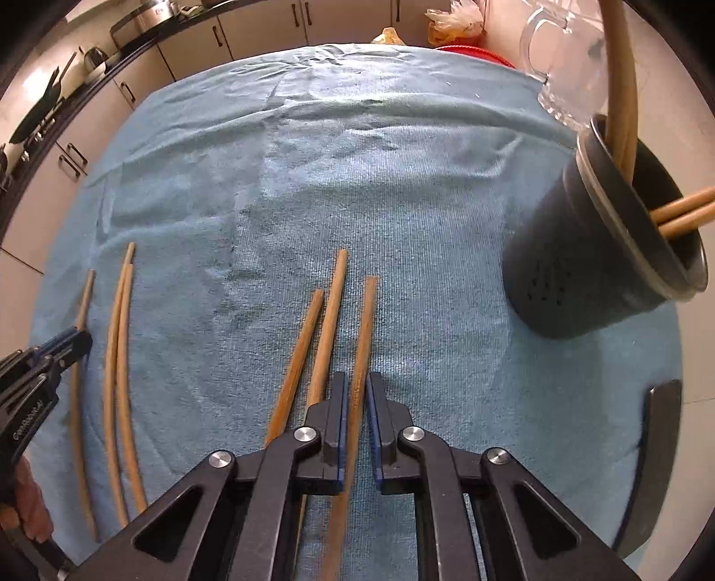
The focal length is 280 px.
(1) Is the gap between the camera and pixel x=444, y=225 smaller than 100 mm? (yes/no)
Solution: No
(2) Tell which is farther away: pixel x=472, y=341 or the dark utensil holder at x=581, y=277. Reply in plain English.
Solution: Pixel x=472, y=341, I'd say.
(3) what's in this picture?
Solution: A gripper is over a table covered in blue cloth, with thin wooden sticks lying on it, a dark cup on the right and kitchen cabinets behind.
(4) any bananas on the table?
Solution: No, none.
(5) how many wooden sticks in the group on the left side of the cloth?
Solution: Three
